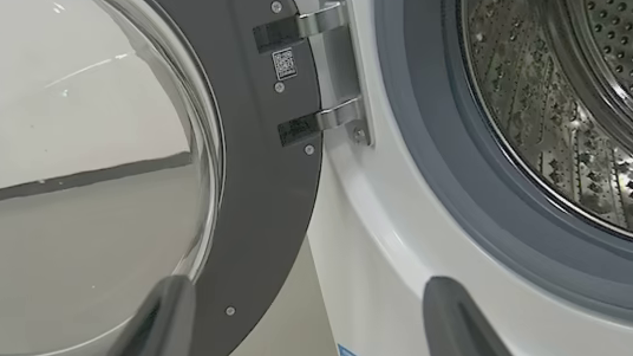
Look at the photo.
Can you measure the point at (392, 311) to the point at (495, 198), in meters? 0.152 meters
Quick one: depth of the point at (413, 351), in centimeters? 50.1 centimeters
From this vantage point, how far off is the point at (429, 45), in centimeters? 39.9 centimeters
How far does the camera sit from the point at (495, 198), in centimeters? 40.3 centimeters
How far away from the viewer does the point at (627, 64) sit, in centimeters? 55.5 centimeters
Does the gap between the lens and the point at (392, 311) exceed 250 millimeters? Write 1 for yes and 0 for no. 1
